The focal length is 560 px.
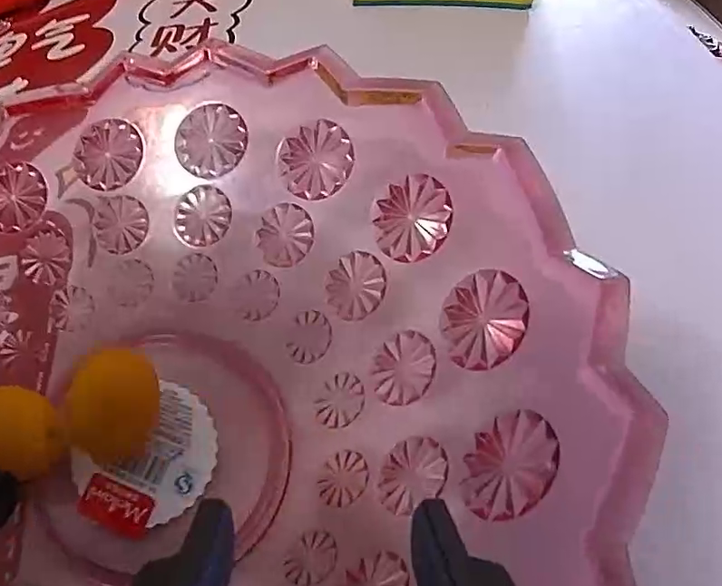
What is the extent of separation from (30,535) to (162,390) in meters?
0.072

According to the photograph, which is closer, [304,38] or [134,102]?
[134,102]

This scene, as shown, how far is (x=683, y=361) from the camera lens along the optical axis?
0.197 meters

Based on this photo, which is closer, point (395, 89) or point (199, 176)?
point (395, 89)

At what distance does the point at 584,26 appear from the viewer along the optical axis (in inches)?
14.00

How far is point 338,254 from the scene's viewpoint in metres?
0.188

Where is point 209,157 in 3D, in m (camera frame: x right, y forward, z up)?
(-0.056, 0.201, 0.053)

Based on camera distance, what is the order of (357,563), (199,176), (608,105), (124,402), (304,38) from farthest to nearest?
1. (304,38)
2. (608,105)
3. (199,176)
4. (124,402)
5. (357,563)

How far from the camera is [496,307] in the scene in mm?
151

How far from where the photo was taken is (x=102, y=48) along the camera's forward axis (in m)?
0.339

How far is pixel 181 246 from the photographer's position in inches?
7.98

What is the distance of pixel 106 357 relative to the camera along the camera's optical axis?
164 mm

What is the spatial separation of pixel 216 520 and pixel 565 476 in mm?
77

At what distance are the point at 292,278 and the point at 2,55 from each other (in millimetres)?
368

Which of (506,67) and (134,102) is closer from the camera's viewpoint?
(134,102)

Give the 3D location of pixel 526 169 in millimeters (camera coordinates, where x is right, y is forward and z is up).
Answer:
(48, 153, 36)

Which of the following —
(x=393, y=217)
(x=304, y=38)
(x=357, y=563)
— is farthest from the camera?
(x=304, y=38)

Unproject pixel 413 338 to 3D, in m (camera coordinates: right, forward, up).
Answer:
(0.016, 0.166, -0.014)

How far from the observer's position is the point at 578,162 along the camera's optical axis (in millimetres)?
262

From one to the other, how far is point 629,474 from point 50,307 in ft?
0.668

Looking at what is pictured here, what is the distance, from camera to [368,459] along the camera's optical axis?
15.7cm

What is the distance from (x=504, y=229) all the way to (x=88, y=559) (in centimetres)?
16.5

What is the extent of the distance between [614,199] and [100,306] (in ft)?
0.770
